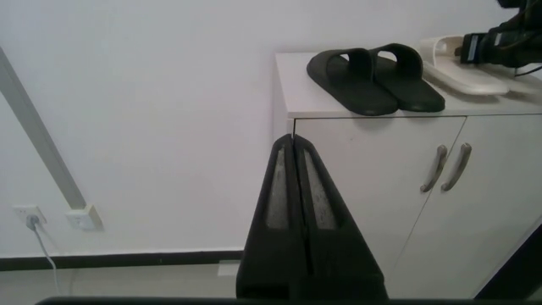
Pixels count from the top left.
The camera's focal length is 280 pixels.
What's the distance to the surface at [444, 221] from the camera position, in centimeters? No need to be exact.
48 centimeters

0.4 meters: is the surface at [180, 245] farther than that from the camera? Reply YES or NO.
YES

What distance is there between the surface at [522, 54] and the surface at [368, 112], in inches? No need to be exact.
8 inches

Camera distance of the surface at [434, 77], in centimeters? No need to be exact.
41 centimeters

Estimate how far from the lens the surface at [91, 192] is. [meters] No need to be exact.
0.71 meters

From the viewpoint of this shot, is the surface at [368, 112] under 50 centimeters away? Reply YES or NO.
YES

